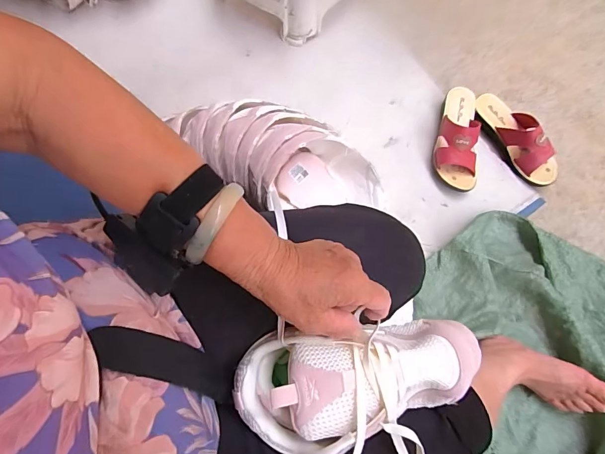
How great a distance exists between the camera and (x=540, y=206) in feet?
2.56

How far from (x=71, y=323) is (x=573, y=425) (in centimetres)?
80.5

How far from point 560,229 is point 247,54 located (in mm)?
768

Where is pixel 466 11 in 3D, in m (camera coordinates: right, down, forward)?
(0.398, -0.524, 0.921)

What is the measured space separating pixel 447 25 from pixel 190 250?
0.92 metres

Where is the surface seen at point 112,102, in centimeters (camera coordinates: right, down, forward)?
(-12.1, -7.9, 24.1)

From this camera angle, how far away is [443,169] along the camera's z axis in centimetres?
77.0

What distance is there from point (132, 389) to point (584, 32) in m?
1.18

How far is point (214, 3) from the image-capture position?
0.91 meters

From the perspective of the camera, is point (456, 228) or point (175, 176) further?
point (456, 228)

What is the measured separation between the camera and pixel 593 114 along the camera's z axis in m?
0.85

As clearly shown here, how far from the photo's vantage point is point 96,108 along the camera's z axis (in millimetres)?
233

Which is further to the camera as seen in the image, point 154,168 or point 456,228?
point 456,228

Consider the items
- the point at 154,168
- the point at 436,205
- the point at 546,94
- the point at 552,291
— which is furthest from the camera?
the point at 546,94

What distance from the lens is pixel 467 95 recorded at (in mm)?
804

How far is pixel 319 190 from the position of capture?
56.7 centimetres

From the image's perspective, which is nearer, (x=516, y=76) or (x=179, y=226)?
(x=179, y=226)

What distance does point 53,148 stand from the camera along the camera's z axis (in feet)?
0.77

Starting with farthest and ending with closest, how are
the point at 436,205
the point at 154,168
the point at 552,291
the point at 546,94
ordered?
1. the point at 546,94
2. the point at 436,205
3. the point at 552,291
4. the point at 154,168

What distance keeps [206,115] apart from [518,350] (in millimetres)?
620

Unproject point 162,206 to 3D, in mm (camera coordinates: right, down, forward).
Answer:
(-93, -13, 253)

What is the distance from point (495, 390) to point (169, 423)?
1.639 feet

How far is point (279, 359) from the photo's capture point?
368mm
